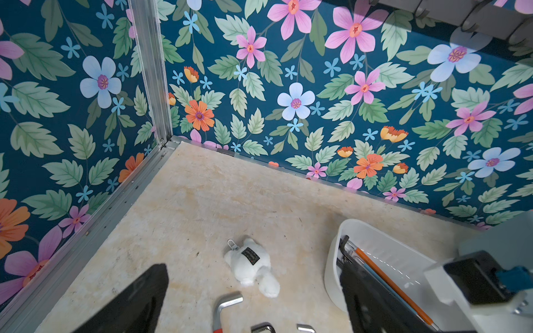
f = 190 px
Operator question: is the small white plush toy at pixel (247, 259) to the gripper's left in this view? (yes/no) yes
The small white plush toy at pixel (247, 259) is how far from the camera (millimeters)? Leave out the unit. 319
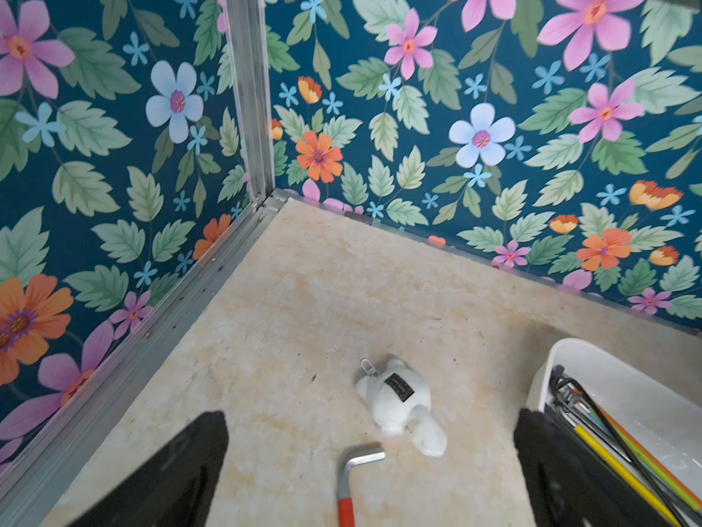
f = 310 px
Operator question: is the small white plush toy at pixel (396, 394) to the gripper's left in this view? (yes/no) no
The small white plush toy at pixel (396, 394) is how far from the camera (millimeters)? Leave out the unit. 325
